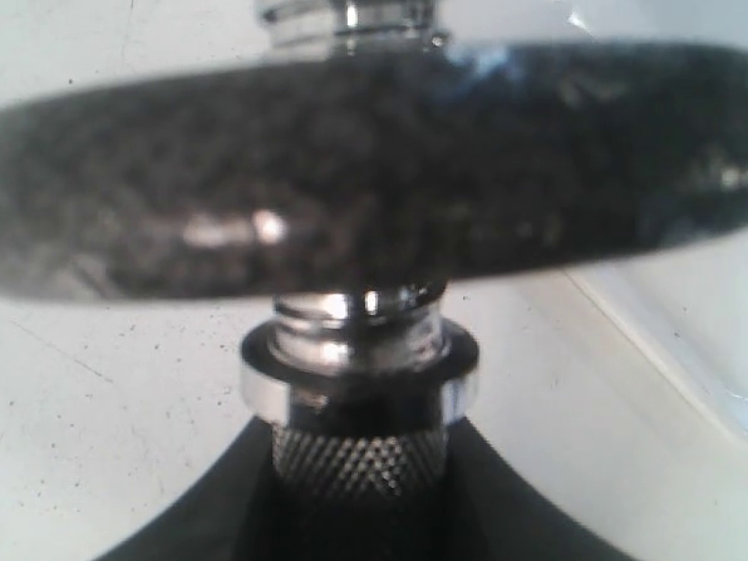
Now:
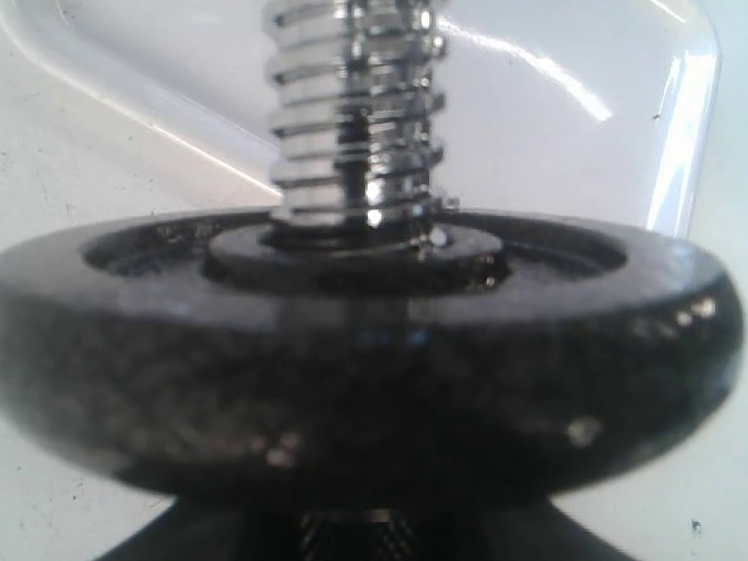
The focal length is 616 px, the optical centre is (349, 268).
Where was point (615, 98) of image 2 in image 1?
out of view
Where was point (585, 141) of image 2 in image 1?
out of view
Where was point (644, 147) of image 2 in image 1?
out of view
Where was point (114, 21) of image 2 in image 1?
out of view
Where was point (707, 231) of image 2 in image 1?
out of view
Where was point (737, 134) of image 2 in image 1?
out of view
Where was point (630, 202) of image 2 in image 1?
out of view
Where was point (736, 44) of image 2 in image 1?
out of view
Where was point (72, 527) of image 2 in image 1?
[210, 431]
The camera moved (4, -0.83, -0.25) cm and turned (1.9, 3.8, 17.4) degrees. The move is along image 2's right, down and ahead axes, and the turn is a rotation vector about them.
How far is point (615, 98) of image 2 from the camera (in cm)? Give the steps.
Same point in image 1: out of view, so can't triangulate
Estimated depth ≈ 26.7 cm
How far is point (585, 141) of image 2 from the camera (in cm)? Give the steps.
Same point in image 1: out of view, so can't triangulate
Estimated depth ≈ 25.4 cm
